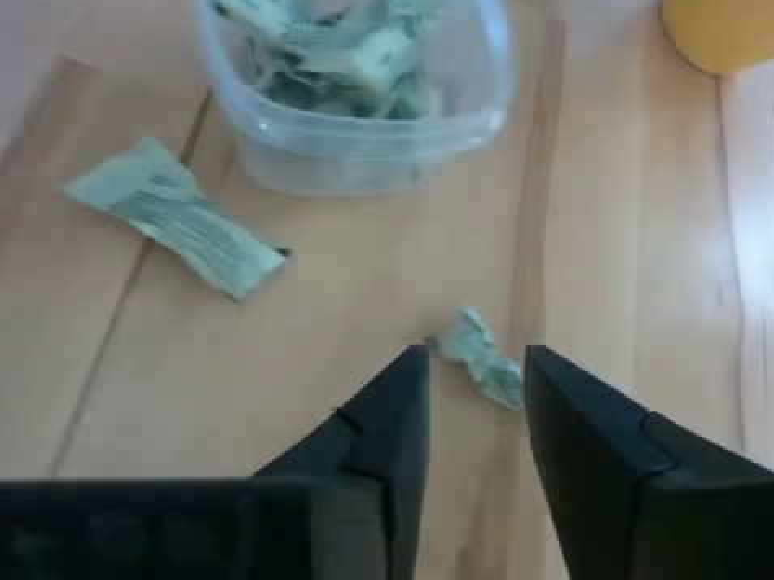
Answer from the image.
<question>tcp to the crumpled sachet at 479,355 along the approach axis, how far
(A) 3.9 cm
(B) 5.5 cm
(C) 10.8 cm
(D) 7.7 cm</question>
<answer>B</answer>
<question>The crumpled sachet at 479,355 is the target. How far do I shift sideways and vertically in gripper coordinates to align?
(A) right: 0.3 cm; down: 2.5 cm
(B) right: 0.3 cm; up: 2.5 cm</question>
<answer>A</answer>
